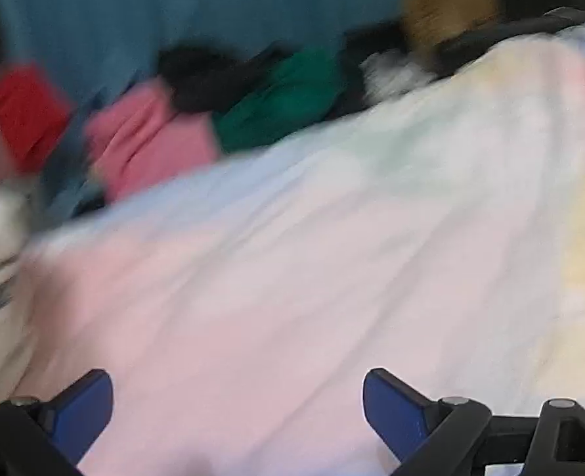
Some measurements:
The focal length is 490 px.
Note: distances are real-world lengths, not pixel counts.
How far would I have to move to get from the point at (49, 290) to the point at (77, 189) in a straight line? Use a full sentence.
The vector from the point at (49, 290) to the point at (77, 189) has a length of 93.4 cm.
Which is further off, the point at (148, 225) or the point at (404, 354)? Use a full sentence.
Measured from the camera, the farther of the point at (148, 225) and the point at (404, 354) is the point at (148, 225).
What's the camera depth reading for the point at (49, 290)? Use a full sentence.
The camera is separated from the point at (49, 290) by 34.9 cm.
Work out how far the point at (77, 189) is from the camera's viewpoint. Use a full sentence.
Seen from the camera, the point at (77, 189) lies at a depth of 119.0 cm.
